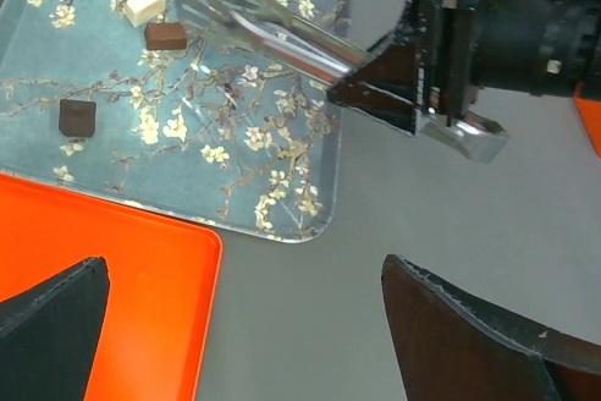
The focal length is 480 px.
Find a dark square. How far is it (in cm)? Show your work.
Location: (78, 114)
Edges: (76, 136), (78, 101)
Size in the image = sqrt((78 - 76)^2 + (136 - 101)^2) = 35 px
True size ≈ 2.8 cm
Distance = focal length * true size / size in the image = 480 * 2.8 / 35 = 38.4 cm
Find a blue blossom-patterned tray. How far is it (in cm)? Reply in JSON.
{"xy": [214, 137], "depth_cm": 41.5}
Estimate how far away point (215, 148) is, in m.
0.413
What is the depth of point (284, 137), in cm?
43.7
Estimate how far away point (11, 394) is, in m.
0.090
